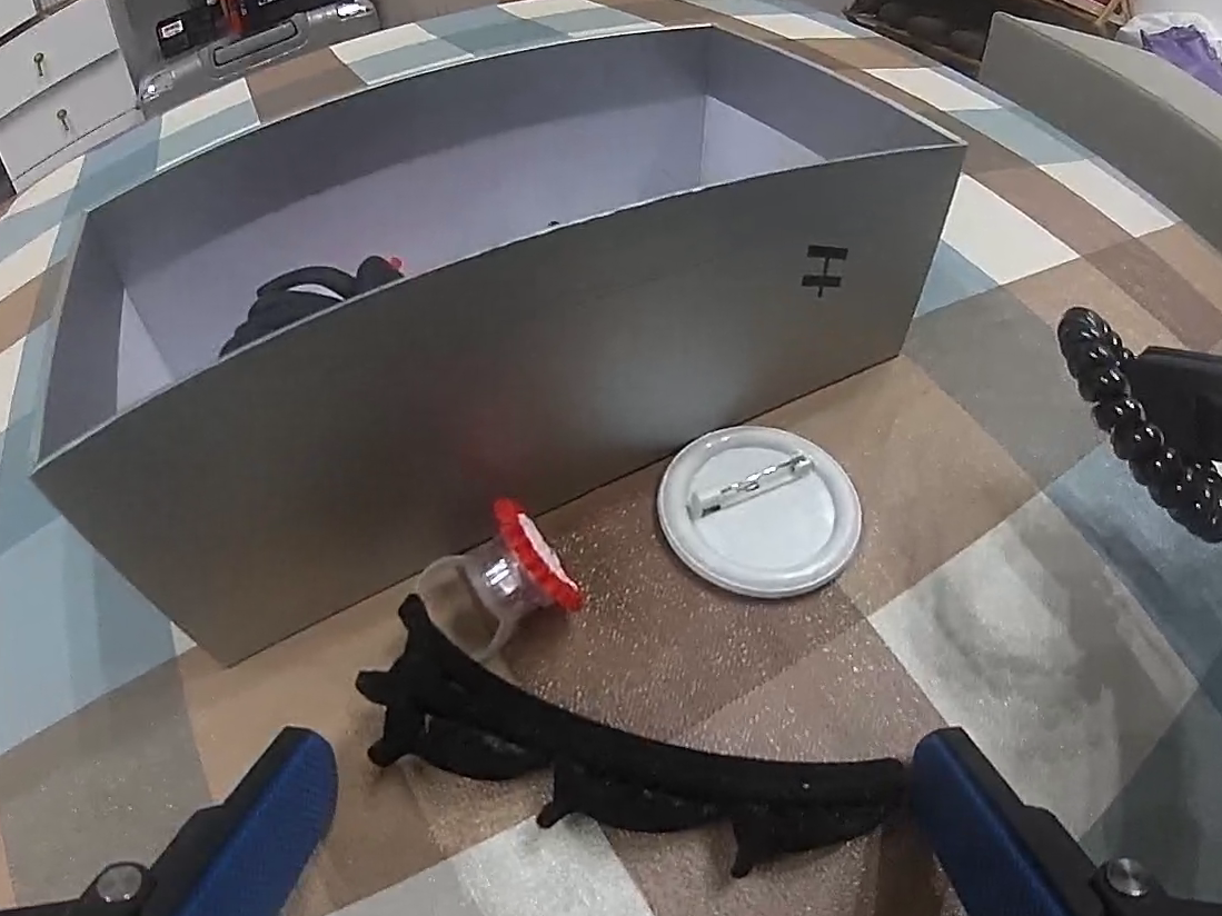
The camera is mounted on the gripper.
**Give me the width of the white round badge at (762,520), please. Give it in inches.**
1.7 inches

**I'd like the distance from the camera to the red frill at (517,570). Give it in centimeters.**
11.5 centimeters

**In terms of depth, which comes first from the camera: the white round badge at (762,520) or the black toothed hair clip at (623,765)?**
the black toothed hair clip

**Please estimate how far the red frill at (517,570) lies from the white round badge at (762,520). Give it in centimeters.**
5.2 centimeters

